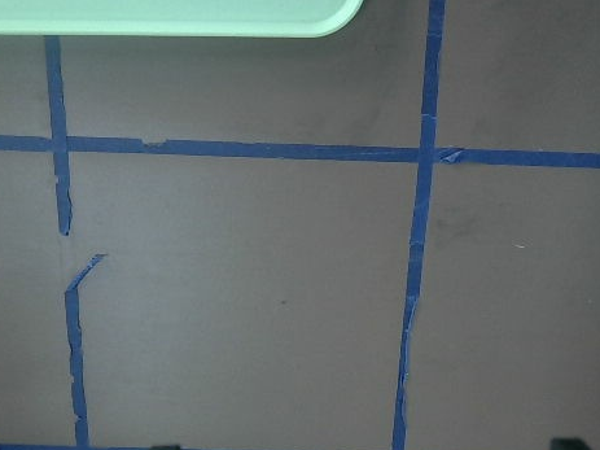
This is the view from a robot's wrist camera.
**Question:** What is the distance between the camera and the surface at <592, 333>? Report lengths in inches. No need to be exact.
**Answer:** About 17 in.

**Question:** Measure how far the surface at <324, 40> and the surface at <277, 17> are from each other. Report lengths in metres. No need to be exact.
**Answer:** About 0.03 m.

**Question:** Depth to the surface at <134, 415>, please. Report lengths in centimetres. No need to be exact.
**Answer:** About 45 cm.

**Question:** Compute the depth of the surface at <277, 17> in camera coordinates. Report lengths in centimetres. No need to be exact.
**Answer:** About 38 cm.

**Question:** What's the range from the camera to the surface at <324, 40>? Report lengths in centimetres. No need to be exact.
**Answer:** About 38 cm.

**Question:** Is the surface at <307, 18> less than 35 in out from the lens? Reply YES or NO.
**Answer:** YES.

